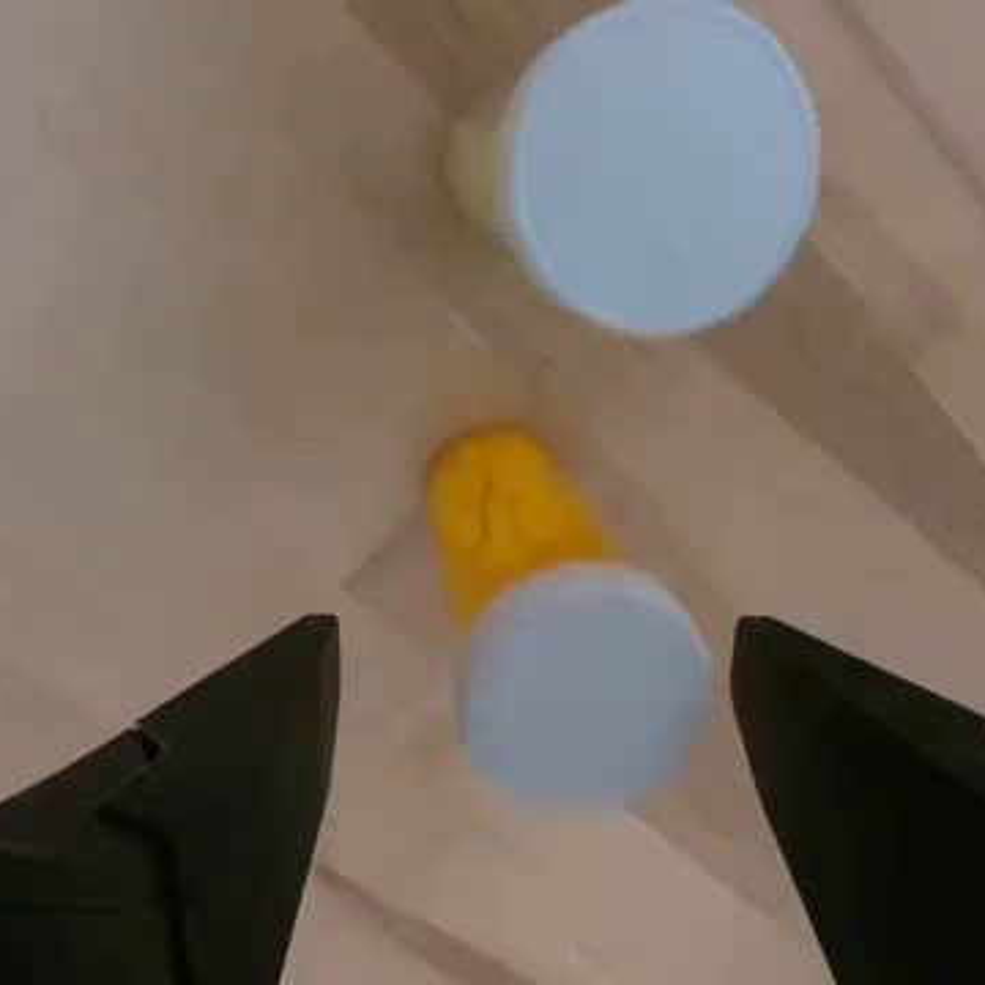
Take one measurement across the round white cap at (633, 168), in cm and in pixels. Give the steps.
Physical size ≈ 2.6 cm
Endpoints: (504, 168), (816, 168)
Size in the image = 816 - 504 = 312 px
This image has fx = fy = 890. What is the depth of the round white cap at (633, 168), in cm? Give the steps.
Depth = focal length × physical size / size in the image = 890 × 2.6 / 312 = 7.4 cm
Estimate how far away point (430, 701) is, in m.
0.156
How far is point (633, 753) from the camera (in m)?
0.089
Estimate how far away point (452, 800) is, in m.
0.164
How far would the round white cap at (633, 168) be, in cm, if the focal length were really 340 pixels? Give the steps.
Depth = focal length × physical size / size in the image = 340 × 2.6 / 312 = 2.8 cm
